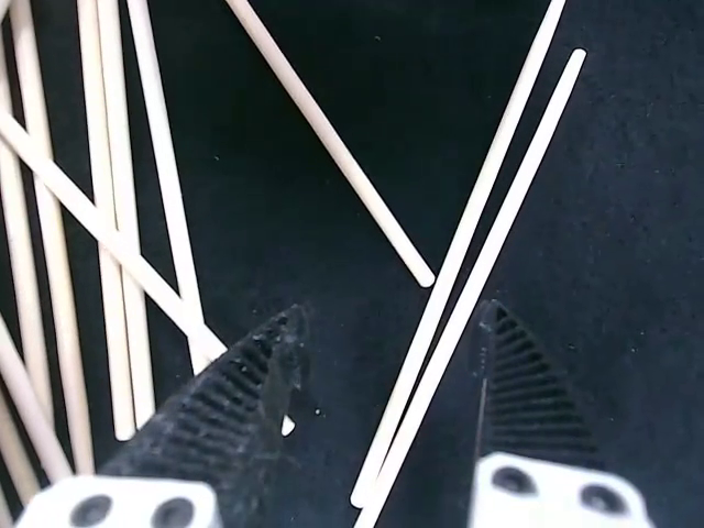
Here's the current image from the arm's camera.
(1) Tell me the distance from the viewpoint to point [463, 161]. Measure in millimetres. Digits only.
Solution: 173
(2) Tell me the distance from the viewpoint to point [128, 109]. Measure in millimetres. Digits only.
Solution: 155
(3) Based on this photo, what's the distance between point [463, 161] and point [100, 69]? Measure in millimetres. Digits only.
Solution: 119
